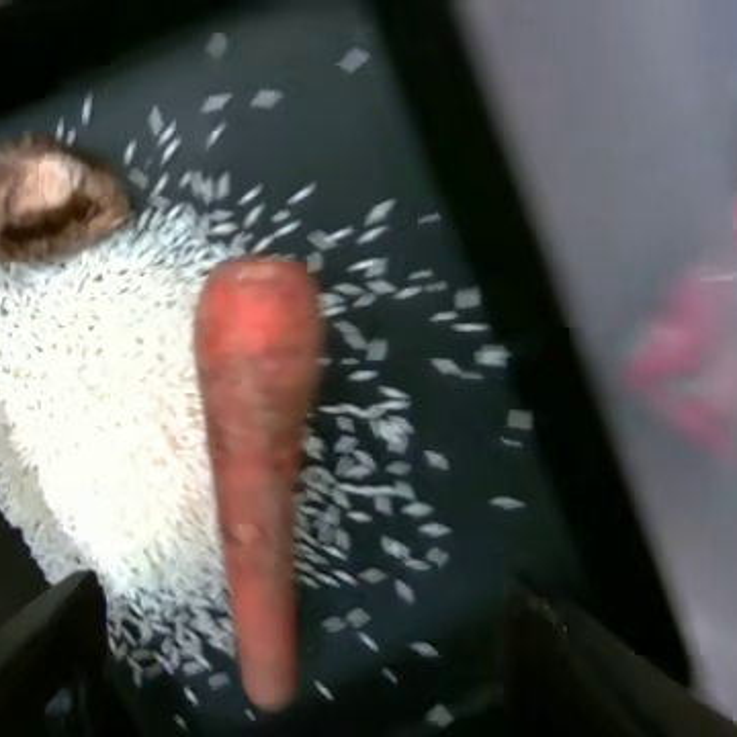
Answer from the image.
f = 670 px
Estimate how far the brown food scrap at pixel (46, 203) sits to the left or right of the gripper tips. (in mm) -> left 66
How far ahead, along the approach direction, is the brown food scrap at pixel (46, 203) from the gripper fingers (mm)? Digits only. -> 98
